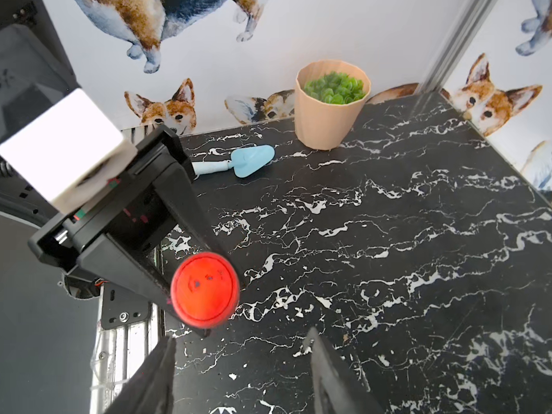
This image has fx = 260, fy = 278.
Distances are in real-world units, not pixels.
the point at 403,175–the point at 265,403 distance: 44.2 centimetres
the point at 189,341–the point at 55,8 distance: 52.8 centimetres
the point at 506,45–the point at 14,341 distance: 99.1 centimetres
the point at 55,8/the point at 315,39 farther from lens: the point at 315,39
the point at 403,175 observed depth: 54.8 centimetres
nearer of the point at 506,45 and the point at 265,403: the point at 265,403
